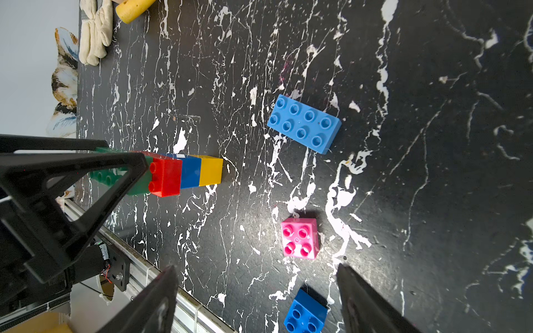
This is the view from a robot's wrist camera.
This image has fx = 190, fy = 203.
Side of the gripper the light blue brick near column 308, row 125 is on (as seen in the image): right
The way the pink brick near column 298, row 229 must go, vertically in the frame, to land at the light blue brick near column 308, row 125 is up.
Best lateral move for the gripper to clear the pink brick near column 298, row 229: left.
